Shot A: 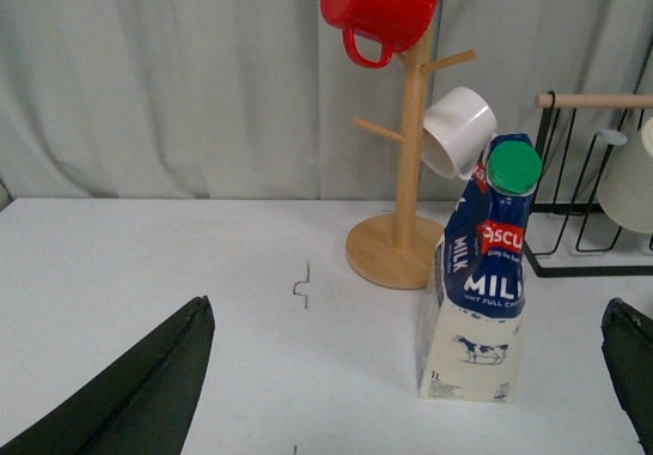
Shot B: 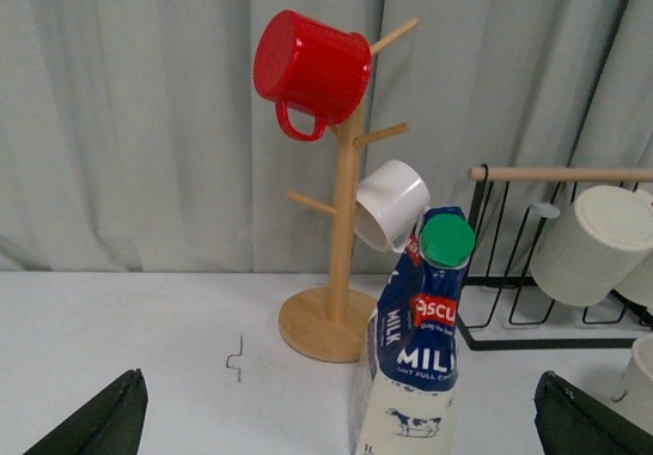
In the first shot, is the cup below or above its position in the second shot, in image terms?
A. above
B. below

A. above

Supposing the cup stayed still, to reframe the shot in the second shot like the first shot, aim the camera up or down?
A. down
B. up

A. down

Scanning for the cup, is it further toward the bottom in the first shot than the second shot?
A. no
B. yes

A. no

